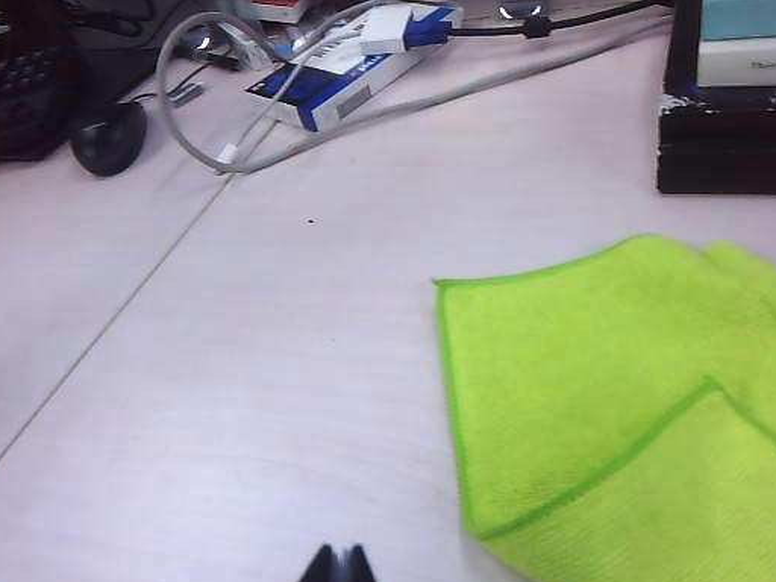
Operator: Someone behind the camera is looking at the black computer mouse. Which way should they turn their head to see the lime-green rag, left or right?
a: left b: right
Robot: b: right
Operator: If this photo were flipped left-to-right, would the lime-green rag appear to the right or left of the black computer mouse?
a: left b: right
Robot: a: left
Operator: For an observer way out past the lime-green rag and the black computer mouse, facing the camera, which would be the foreground object, the black computer mouse or the lime-green rag?
a: the black computer mouse b: the lime-green rag
Robot: a: the black computer mouse
Operator: Would the black computer mouse need a longer hook than the lime-green rag to pull it in to the camera?
a: yes b: no
Robot: a: yes
